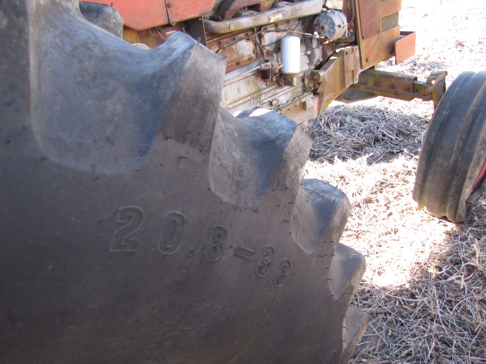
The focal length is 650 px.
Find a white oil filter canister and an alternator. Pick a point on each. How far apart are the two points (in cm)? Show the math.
White oil filter canister: pixel (290, 54), depth ≈ 288.4 cm
Alternator: pixel (331, 25), depth ≈ 301.3 cm
Offset in the image plane ≈ 25.4 cm
Depth offset = 301.3 − 288.4 = 12.9 cm
Straight-line distance = √(offset in the image plane² + depth offset²) = √(25.4² + 12.9²) = 28.5 cm
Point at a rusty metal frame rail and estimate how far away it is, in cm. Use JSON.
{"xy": [402, 86], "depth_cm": 329.5}
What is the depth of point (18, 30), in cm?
146.3
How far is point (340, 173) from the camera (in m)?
3.44
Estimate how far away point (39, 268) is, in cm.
148.7
